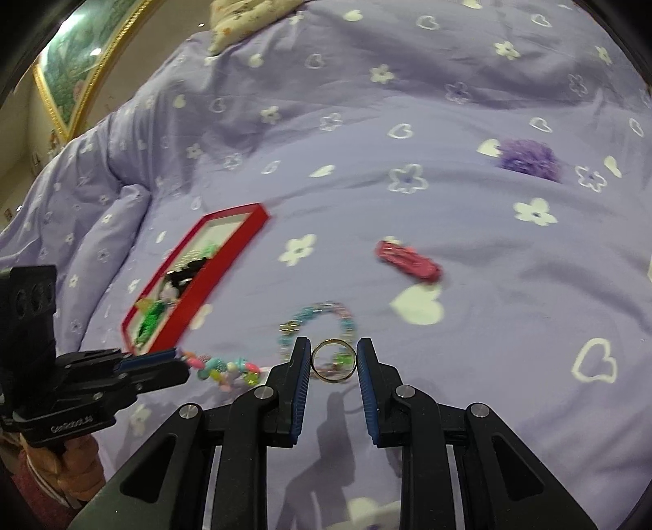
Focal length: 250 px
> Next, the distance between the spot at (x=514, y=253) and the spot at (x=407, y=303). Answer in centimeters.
9.6 centimetres.
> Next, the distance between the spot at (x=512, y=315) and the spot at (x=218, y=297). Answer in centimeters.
29.4 centimetres.
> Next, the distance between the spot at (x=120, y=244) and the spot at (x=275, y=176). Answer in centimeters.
62.7 centimetres.
